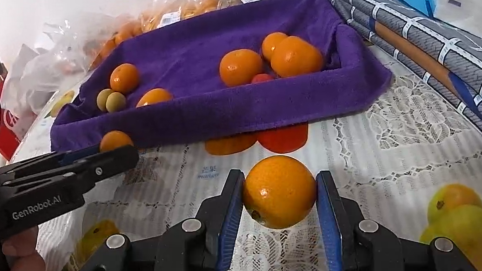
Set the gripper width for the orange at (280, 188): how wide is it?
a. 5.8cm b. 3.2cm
b
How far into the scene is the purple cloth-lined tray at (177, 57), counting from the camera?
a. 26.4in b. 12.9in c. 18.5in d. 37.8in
b
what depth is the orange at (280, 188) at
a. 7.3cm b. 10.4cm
b
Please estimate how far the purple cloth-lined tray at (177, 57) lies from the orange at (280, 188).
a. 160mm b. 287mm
b
